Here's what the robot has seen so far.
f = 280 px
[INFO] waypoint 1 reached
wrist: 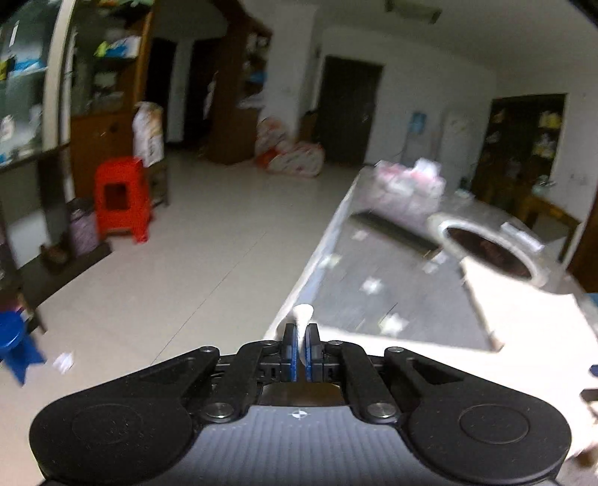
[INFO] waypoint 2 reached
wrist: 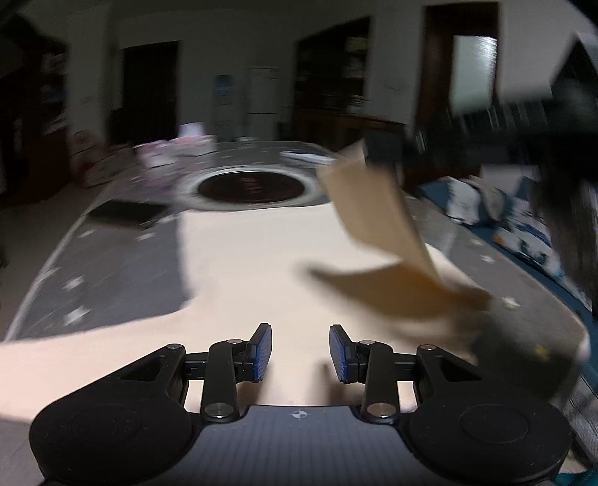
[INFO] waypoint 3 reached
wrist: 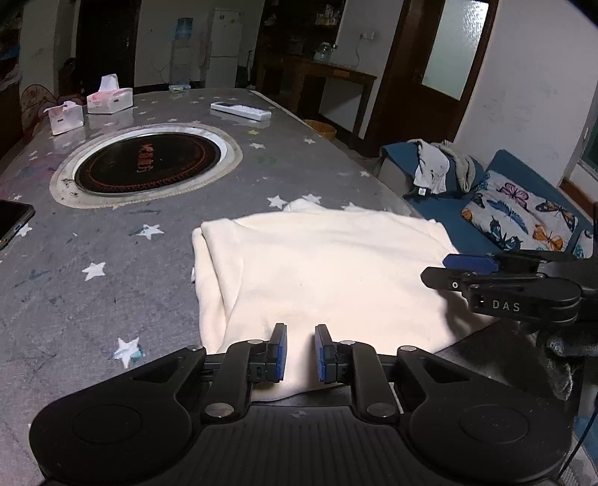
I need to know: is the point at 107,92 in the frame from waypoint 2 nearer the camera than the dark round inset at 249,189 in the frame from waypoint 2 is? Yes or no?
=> no
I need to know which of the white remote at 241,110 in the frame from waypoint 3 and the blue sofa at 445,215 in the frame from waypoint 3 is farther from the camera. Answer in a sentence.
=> Between the white remote at 241,110 in the frame from waypoint 3 and the blue sofa at 445,215 in the frame from waypoint 3, the one lying at greater depth is the blue sofa.
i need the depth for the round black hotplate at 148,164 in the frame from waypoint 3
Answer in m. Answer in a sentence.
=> Measured from the camera, the round black hotplate at 148,164 in the frame from waypoint 3 is 0.34 m away.
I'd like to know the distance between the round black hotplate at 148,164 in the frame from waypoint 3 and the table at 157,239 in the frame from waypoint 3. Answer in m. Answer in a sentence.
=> From the round black hotplate at 148,164 in the frame from waypoint 3 to the table at 157,239 in the frame from waypoint 3 it is 0.19 m.
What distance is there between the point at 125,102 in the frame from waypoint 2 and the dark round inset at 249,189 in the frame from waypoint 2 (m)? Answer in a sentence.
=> The direct distance between the point at 125,102 in the frame from waypoint 2 and the dark round inset at 249,189 in the frame from waypoint 2 works out to 4.73 m.
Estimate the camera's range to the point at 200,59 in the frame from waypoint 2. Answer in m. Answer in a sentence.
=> The point at 200,59 in the frame from waypoint 2 has a depth from the camera of 3.52 m.
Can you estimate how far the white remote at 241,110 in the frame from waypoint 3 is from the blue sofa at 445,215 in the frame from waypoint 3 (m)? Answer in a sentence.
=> The distance separating the blue sofa at 445,215 in the frame from waypoint 3 and the white remote at 241,110 in the frame from waypoint 3 is roughly 0.94 m.
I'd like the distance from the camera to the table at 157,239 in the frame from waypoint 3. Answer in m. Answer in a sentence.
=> From the lens, the table at 157,239 in the frame from waypoint 3 is about 0.23 m away.
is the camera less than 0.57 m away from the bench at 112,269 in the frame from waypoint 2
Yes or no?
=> yes
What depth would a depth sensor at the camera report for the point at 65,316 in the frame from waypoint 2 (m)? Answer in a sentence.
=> From where the picture was taken, the point at 65,316 in the frame from waypoint 2 is about 0.20 m away.
